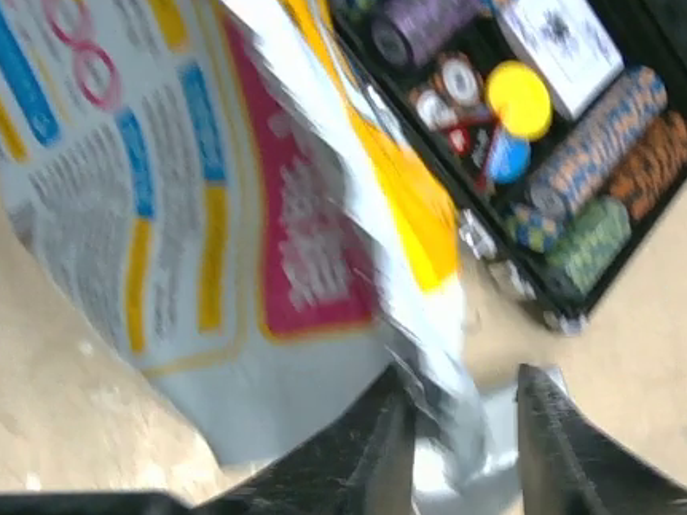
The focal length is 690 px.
Along the camera's viewing axis, the surface at x=526, y=206 is 466 mm out.
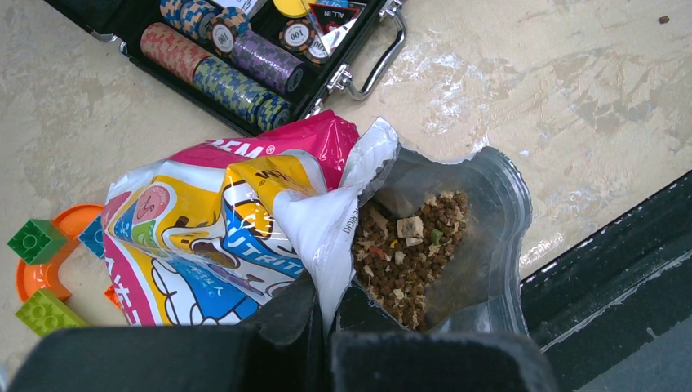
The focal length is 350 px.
Along the camera's viewing axis, the surface at x=605, y=295 is 350 mm out.
